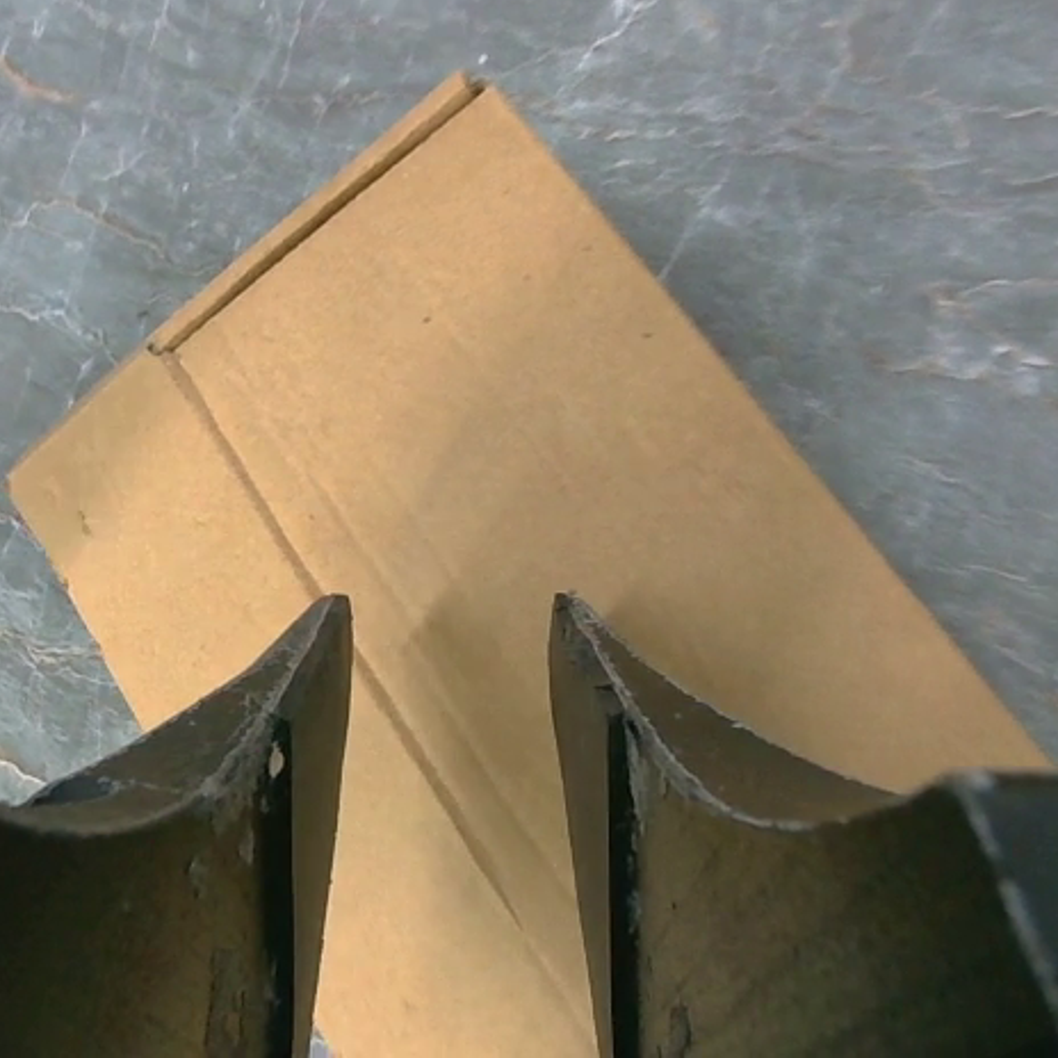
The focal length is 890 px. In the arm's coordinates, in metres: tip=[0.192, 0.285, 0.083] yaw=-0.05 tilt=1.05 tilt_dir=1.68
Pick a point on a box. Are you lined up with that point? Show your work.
Box: pixel (436, 409)
Where the gripper would land if lowered straight down: (478, 623)
Gap right in the image ~ -0.007 m
Gap up in the image ~ 0.043 m
Image right, in the arm's axes = (cos(yaw), sin(yaw)) = (cos(-0.05), sin(-0.05)) = (0.999, -0.050)
Image up, in the arm's axes = (-sin(yaw), cos(yaw)) = (0.050, 0.999)
Move = gap right * image right + gap up * image up = -0.007 * (0.999, -0.050) + 0.043 * (0.050, 0.999) = (-0.005, 0.043) m
Target = tip + move = (0.192, 0.285) + (-0.005, 0.043) = (0.187, 0.328) m
Length of the move = sqrt((-0.005)**2 + 0.043**2) = 0.043 m
Lined up (within 0.02 m)? 0.043 >= 0.02, so no
